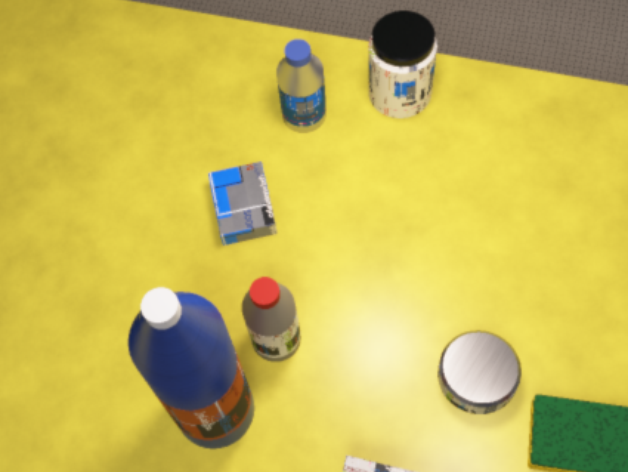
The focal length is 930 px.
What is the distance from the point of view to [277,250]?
43.53 inches

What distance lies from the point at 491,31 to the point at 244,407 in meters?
1.331

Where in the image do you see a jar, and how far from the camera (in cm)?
[401, 64], 107.5 cm

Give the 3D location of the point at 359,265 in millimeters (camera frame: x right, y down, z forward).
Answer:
(53, 34, 1092)

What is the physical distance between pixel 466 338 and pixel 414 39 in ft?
1.130

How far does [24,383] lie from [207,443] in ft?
0.764

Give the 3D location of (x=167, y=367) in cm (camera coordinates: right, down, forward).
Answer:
(-12.4, 11.1, 78.4)

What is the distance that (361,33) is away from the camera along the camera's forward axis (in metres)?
2.064

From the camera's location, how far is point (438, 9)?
208.1cm

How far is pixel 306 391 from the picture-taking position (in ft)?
3.378

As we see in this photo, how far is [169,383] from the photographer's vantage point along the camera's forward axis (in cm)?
79.6

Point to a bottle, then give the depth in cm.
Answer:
(302,88), 109.0 cm

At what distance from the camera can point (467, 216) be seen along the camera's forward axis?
111.3cm

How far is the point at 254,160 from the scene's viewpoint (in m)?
1.161

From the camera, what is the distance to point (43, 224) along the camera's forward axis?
1.137m

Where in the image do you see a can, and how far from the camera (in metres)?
(479, 372), 0.994 metres

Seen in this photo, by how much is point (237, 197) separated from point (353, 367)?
0.801 feet
